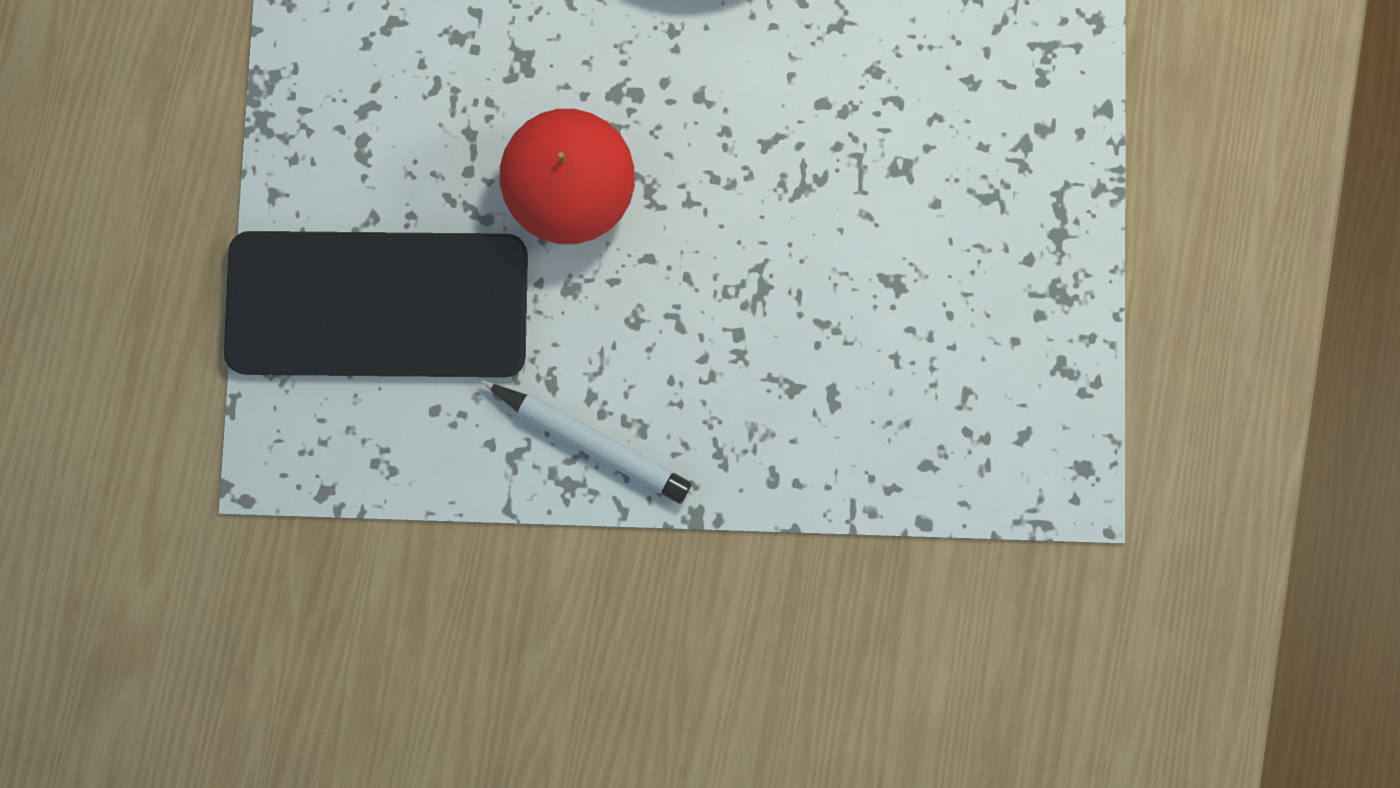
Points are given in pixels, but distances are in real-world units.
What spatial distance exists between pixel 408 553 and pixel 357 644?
0.163ft

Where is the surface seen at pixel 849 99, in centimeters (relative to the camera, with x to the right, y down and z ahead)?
(7.5, -14.8, 85.5)

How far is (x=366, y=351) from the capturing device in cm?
82.9

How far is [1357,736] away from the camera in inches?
64.85

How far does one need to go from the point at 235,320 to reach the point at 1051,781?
454mm

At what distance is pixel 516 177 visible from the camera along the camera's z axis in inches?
31.33

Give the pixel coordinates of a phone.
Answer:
(376, 304)

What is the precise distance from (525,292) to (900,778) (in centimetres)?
29.7

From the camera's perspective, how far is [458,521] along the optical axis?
82.9 cm

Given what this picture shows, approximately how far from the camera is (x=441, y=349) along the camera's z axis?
0.830 m

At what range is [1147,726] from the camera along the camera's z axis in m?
0.820

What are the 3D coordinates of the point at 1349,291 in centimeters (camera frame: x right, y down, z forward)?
(65.0, -10.3, 170.2)

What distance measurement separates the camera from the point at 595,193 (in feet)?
2.601

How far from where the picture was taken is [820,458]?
0.833 m

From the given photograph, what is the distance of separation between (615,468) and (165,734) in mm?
251
